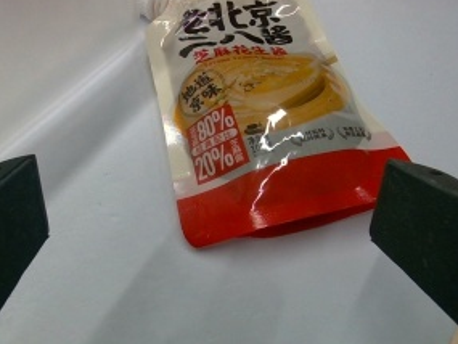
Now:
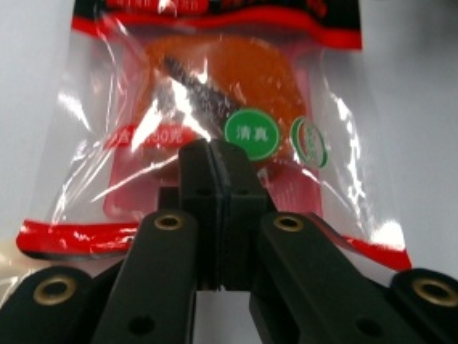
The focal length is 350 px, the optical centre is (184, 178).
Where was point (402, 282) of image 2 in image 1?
on the gripper
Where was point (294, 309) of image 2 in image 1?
on the gripper
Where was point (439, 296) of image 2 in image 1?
on the gripper
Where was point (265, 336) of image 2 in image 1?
on the gripper
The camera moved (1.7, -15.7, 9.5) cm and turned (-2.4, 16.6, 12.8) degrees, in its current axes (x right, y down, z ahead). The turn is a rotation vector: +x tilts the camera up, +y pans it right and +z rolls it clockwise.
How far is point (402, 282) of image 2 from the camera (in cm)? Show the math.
Match in image 1: it moves with the camera, so can't triangulate
Estimated depth: about 6.1 cm
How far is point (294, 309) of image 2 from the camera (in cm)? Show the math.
Match in image 1: it moves with the camera, so can't triangulate
Estimated depth: about 5.9 cm
